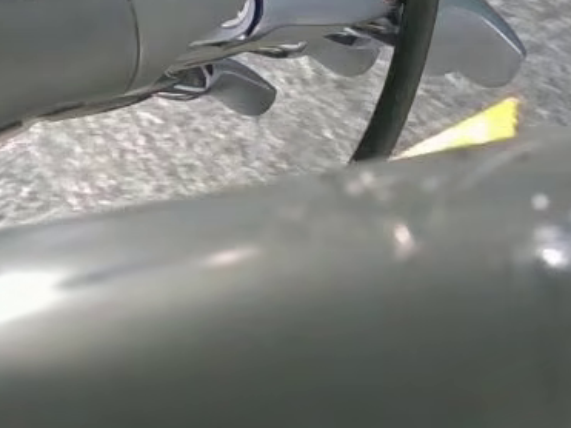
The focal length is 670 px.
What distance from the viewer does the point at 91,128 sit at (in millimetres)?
798

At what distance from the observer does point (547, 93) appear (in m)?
0.614

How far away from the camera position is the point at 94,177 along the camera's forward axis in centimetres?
81.1

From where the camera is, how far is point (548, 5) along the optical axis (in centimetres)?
60.0

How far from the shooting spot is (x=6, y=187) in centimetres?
85.3
